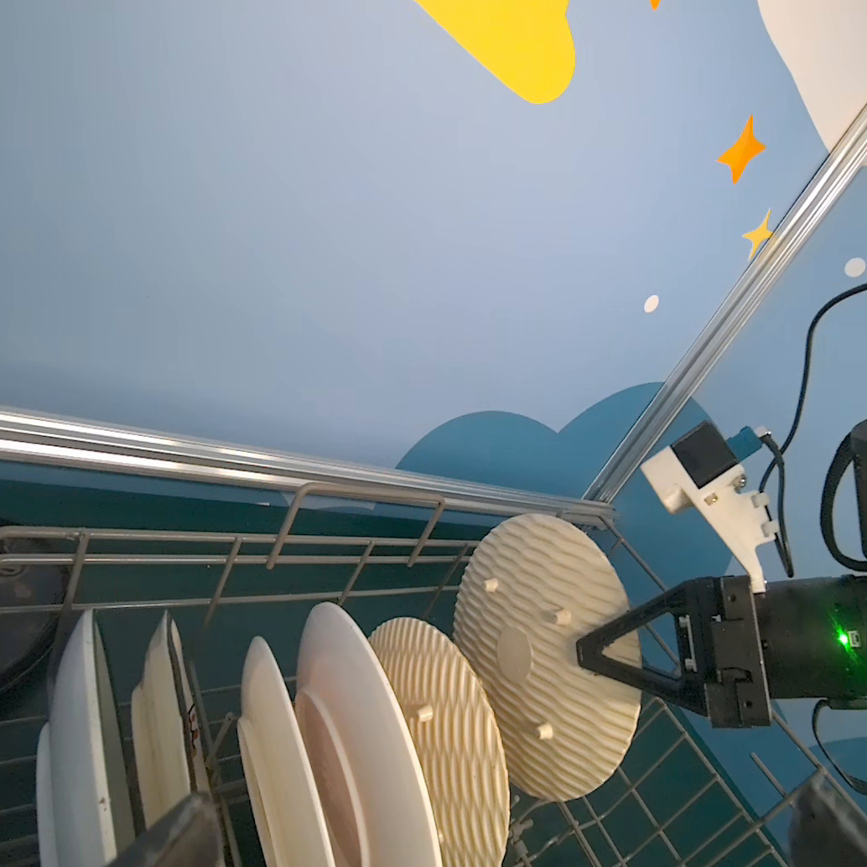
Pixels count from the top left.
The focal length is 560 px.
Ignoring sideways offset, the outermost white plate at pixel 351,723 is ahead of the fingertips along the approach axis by fifteen centimetres.
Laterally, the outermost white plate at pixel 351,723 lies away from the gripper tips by eight centimetres left.
